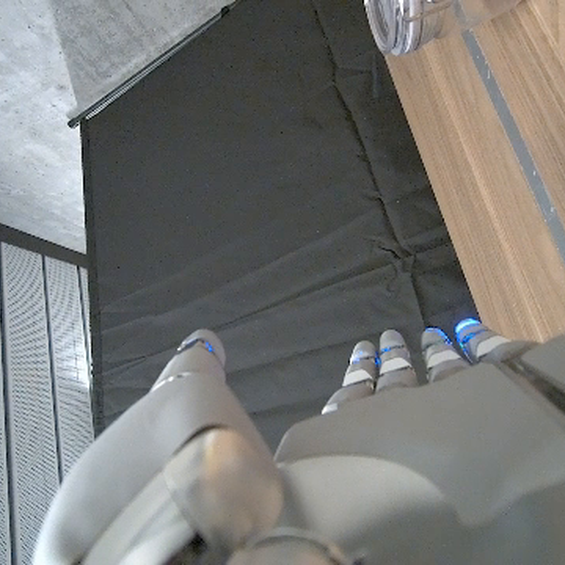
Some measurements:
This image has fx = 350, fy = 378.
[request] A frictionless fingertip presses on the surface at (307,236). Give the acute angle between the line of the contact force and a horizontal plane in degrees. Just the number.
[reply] 10
